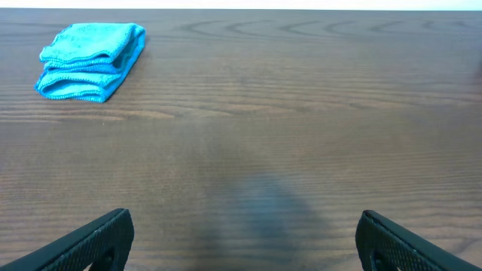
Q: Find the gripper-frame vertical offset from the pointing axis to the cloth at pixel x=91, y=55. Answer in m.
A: Go 0.029 m up.
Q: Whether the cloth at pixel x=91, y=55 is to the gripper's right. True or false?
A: False.
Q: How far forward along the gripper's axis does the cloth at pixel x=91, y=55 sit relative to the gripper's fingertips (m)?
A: Around 0.252 m to go.
